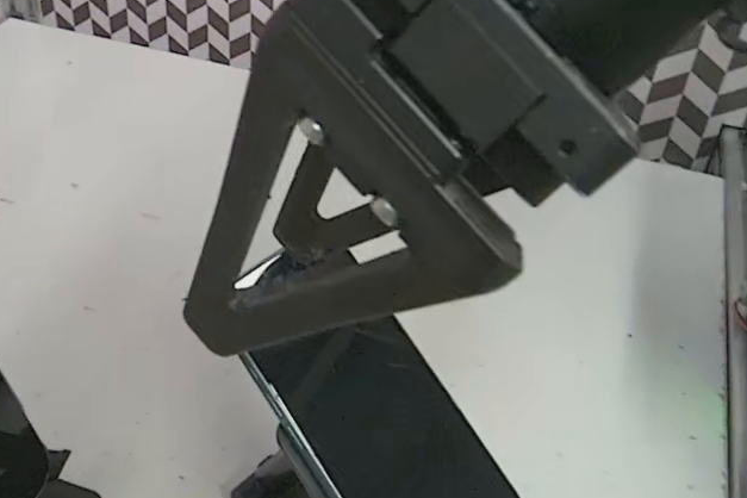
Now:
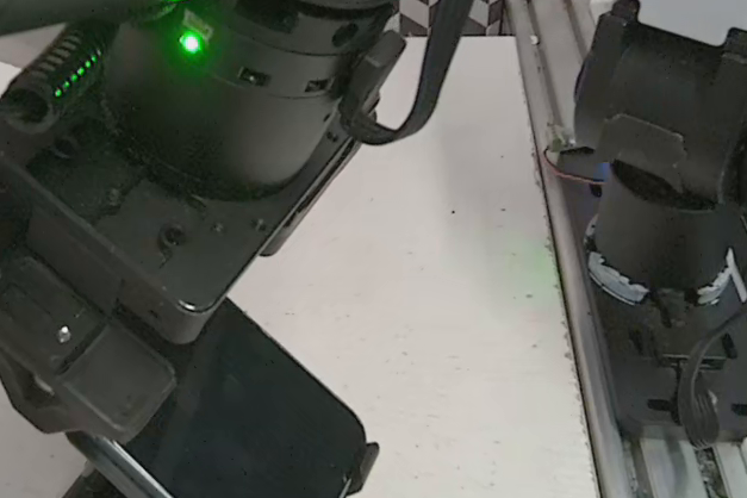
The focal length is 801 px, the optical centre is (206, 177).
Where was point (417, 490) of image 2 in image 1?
out of view
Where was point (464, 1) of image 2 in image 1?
moved
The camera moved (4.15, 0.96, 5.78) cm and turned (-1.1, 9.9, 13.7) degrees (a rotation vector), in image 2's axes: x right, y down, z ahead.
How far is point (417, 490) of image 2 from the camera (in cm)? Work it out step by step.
Same point in image 1: out of view, so can't triangulate
Estimated depth ≈ 35.9 cm
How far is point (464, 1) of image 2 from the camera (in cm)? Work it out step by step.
Same point in image 1: it moved, so can't triangulate
Estimated depth ≈ 15.7 cm
